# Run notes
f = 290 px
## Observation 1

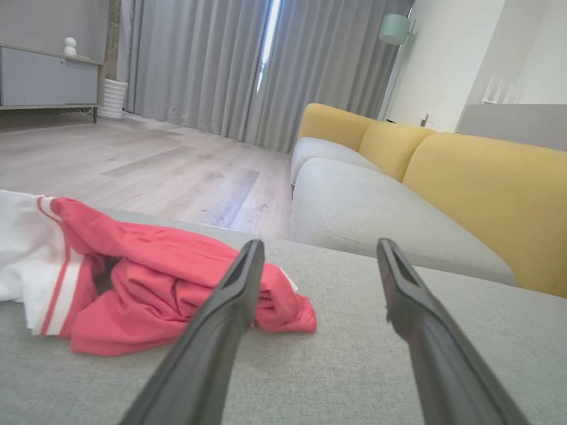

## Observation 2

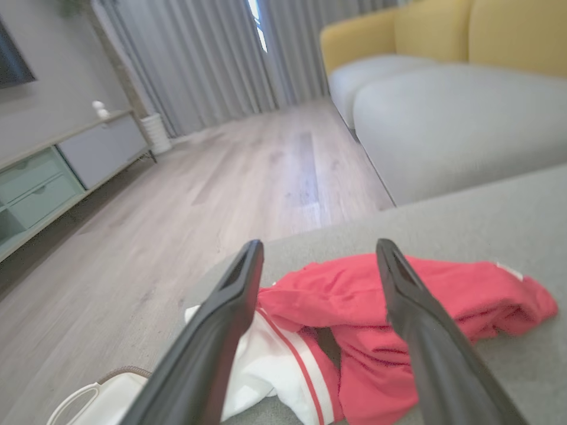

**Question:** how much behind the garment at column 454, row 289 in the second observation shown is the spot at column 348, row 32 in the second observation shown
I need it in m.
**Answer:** Roughly 2.23 m farther from the camera.

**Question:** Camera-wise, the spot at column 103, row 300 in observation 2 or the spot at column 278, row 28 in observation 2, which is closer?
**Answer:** The spot at column 103, row 300 in observation 2, it seems.

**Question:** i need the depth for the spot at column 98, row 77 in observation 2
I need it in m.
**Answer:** Its depth is about 2.85 m.

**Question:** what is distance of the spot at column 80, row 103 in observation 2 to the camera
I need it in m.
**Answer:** Roughly 2.58 m.

